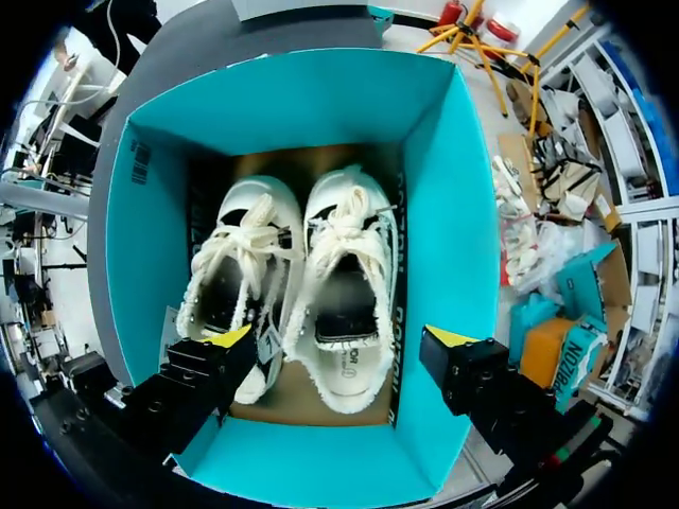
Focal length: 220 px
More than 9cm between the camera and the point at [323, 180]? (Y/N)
Y.
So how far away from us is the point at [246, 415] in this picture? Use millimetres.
Roughly 251mm.
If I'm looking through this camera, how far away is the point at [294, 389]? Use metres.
Roughly 0.252m.
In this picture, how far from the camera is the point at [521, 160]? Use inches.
Roughly 38.4in.
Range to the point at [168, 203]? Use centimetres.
Roughly 18.5cm.
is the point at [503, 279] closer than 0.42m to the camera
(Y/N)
N.
